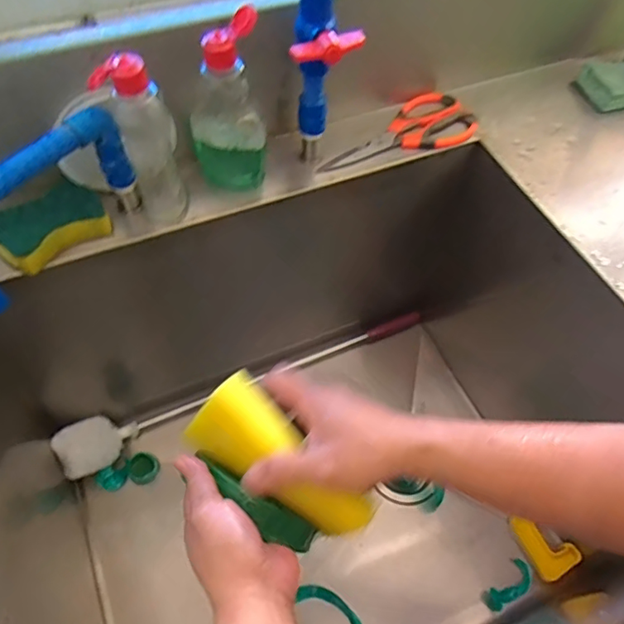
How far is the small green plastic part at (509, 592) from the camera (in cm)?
71.1
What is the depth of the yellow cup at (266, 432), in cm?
40.6
